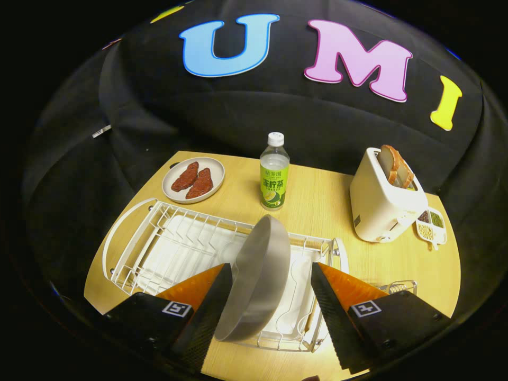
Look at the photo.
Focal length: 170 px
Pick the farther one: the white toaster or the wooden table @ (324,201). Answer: the wooden table
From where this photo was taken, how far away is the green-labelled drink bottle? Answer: ~322 millimetres
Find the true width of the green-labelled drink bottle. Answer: ~54 millimetres
